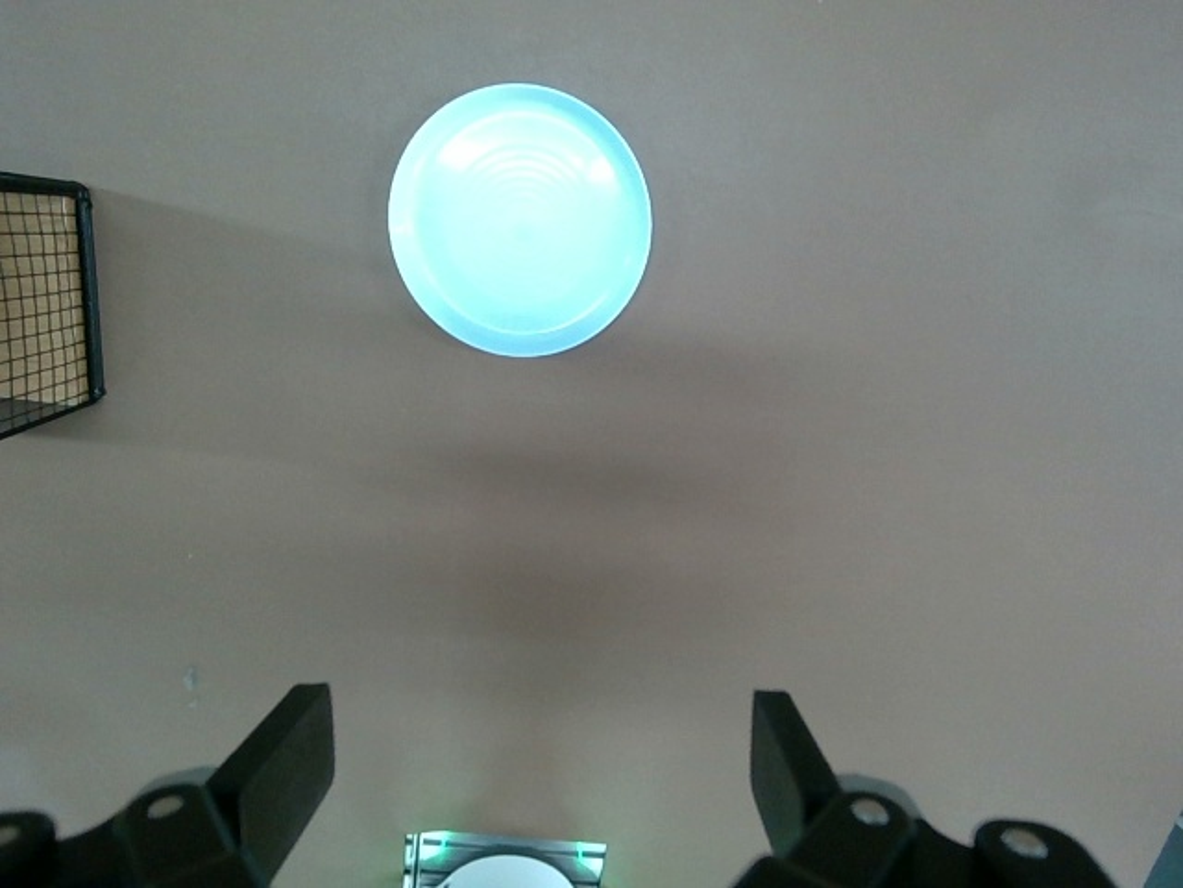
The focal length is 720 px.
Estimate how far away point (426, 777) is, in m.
0.669
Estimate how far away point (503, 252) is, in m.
0.526
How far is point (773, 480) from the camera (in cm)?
59.1
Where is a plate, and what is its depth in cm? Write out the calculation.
Pixel: (520, 221)
Opposite edges: (521, 84), (521, 356)
Size in pixels = 356 − 84 = 272 px
Actual size ≈ 18.8 cm
Depth = focal length × actual size ÷ size in pixels = 720 × 18.8 ÷ 272 = 49.8 cm
